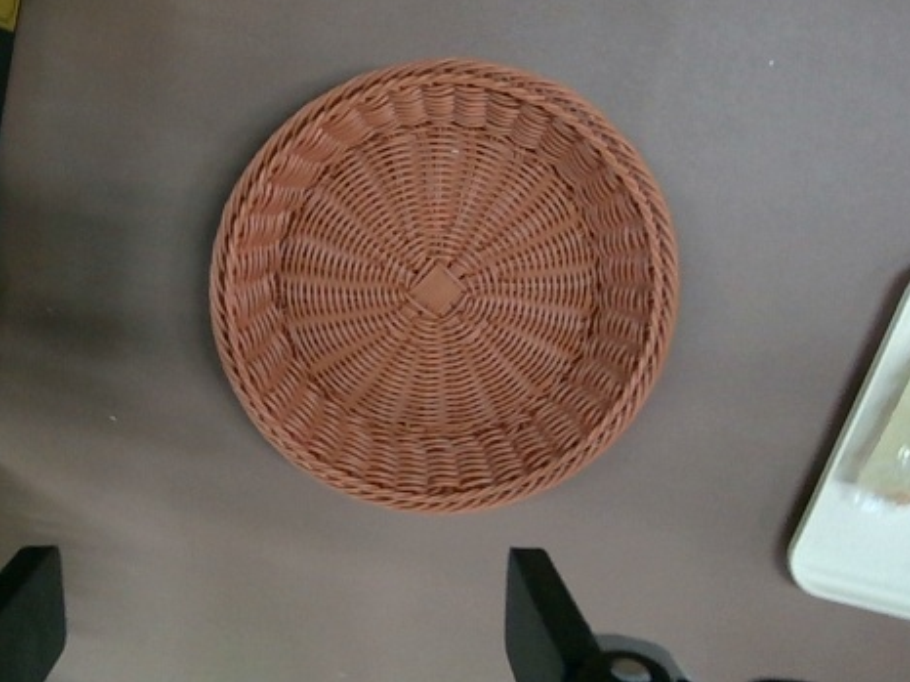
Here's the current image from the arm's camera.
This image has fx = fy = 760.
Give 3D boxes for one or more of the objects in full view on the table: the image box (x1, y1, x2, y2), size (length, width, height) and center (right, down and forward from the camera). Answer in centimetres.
- brown wicker basket: [211, 61, 678, 512], [28.4, 28.3, 5.6], [-1.1, -3.2, 50.6] cm

